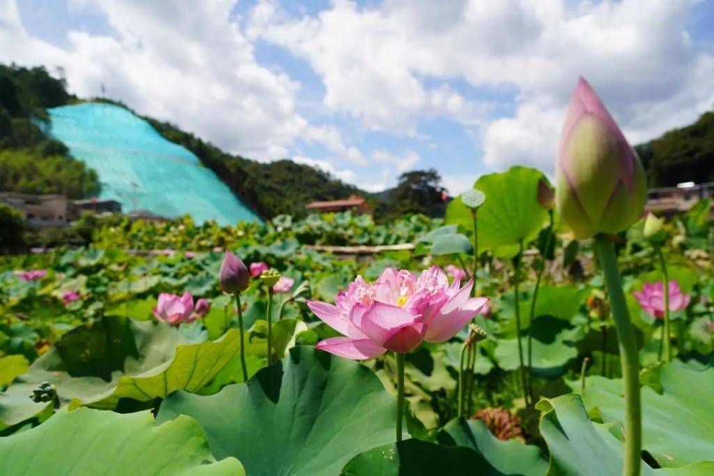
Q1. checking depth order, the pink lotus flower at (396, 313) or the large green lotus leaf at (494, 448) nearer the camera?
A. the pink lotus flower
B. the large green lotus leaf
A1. A

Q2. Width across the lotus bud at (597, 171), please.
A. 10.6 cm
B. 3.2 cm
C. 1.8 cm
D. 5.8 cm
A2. D

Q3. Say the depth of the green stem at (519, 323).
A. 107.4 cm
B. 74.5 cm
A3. A

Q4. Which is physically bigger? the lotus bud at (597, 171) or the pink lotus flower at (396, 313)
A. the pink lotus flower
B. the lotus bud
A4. A

